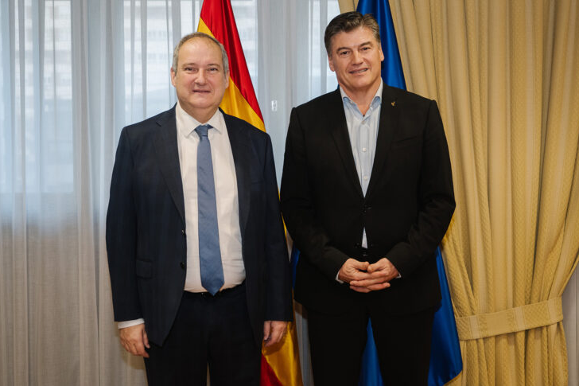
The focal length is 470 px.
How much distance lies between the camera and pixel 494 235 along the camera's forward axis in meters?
2.44

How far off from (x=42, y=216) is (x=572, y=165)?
2.78 metres

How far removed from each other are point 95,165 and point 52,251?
1.69 ft

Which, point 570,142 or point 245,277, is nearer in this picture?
point 245,277

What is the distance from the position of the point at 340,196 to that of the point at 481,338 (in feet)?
4.15

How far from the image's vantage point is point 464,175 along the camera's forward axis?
2.40 metres

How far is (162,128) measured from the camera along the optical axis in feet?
5.50

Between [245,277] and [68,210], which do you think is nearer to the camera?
[245,277]

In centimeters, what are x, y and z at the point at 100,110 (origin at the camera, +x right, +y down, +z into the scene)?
(-100, -44, 249)

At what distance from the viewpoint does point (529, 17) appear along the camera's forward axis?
8.07 ft

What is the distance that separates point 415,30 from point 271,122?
0.88 m

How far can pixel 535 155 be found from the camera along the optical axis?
2.48 meters

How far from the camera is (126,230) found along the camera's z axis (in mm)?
1623

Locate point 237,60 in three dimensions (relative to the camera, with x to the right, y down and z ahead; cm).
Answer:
(-26, -66, 232)

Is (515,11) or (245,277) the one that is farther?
(515,11)

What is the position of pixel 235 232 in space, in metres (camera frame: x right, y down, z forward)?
(-0.19, 0.14, 1.65)

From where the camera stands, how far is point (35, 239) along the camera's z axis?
8.16 ft

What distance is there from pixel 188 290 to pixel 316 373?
62 cm

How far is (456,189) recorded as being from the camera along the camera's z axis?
2439mm

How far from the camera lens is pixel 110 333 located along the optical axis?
98.9 inches

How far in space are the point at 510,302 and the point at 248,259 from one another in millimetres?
1551
